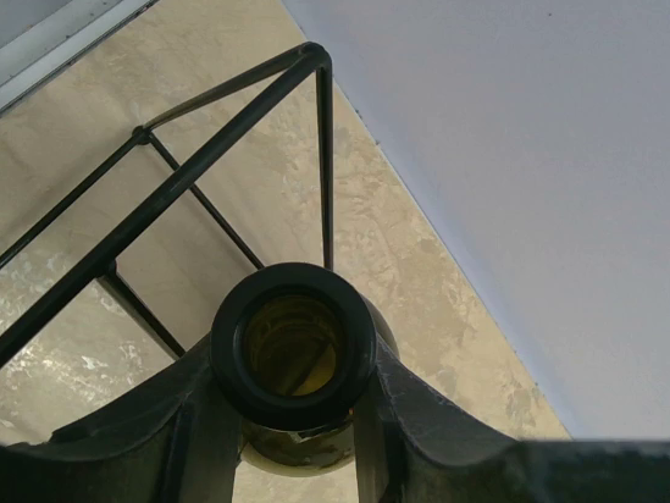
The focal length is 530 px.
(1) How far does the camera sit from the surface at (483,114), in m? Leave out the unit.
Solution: 0.353
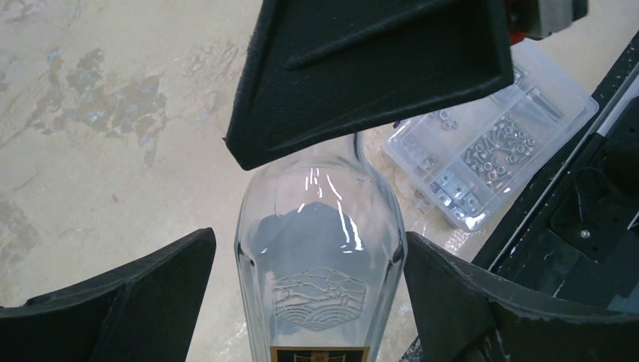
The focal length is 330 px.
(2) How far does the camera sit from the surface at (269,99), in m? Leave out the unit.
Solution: 0.094
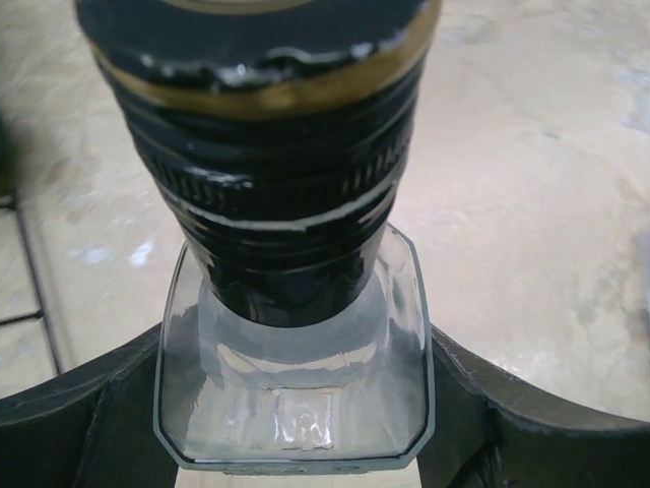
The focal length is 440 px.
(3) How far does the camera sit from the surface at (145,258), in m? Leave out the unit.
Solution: 0.351
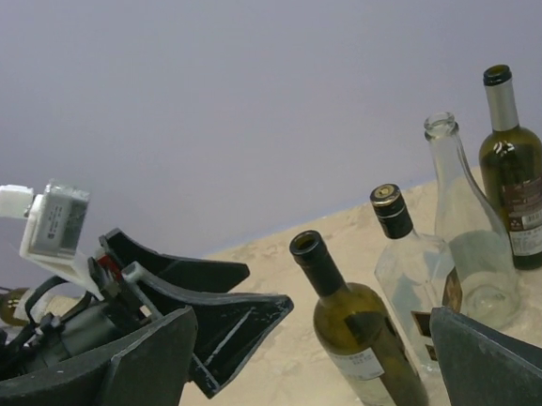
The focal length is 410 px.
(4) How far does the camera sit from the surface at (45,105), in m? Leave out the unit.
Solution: 0.811
